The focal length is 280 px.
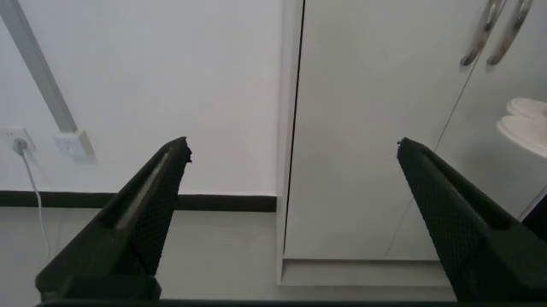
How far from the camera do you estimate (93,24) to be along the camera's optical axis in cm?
47.7

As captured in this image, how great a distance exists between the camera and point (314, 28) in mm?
277

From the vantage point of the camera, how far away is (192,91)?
54.9cm

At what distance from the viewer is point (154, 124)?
1.928 ft

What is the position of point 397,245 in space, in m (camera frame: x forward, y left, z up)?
(0.521, -0.236, -0.167)

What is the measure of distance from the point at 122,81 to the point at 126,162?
201 mm

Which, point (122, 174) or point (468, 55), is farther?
point (122, 174)

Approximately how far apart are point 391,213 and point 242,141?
0.34 m

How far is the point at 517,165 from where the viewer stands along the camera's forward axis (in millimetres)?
391

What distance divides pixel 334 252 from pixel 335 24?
0.41m

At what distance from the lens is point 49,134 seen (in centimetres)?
59.6

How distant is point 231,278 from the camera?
0.61 metres

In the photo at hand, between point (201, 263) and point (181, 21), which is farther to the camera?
point (201, 263)

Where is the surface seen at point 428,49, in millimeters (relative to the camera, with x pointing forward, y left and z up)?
(294, -168, 117)

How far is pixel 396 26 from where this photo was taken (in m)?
0.28

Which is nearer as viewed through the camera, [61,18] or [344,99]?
[344,99]

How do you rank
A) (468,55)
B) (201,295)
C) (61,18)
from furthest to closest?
(201,295)
(61,18)
(468,55)

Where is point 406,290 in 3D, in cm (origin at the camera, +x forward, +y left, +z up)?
(61.8, -30.3, -30.2)

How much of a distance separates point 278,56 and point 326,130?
227mm

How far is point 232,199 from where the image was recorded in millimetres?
712

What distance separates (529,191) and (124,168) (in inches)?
31.06

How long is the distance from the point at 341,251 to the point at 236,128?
32.8 centimetres

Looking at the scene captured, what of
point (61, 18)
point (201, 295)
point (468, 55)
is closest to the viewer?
point (468, 55)
